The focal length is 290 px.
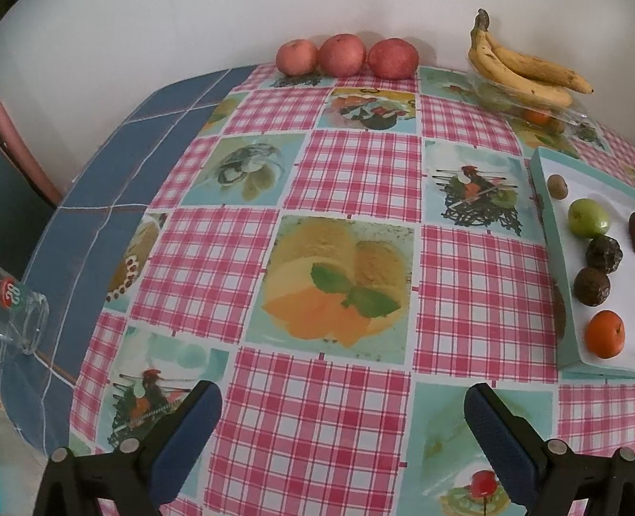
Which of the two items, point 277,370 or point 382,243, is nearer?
point 277,370

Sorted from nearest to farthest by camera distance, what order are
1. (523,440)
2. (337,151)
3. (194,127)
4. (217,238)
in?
1. (523,440)
2. (217,238)
3. (337,151)
4. (194,127)

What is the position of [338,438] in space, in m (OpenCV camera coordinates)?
(0.011, 0.111, 0.156)

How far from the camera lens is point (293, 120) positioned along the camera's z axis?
332 mm

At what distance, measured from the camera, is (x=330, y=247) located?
0.757ft

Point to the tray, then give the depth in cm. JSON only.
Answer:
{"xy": [548, 228], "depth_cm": 20.0}

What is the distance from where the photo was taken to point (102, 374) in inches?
7.75

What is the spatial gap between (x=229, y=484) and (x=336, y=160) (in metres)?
0.29

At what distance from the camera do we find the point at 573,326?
0.14 meters

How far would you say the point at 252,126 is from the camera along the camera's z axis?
342 millimetres

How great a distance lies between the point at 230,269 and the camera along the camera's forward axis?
233 mm

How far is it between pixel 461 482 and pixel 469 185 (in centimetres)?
25.3

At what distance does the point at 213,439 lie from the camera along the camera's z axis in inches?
6.35

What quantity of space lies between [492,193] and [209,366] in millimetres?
291

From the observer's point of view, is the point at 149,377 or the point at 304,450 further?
the point at 149,377

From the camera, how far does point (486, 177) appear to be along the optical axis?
254 millimetres

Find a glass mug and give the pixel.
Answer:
(6,307)

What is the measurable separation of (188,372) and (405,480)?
16.9 cm

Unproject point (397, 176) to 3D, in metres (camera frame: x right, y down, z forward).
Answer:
(0.075, -0.080, 0.265)
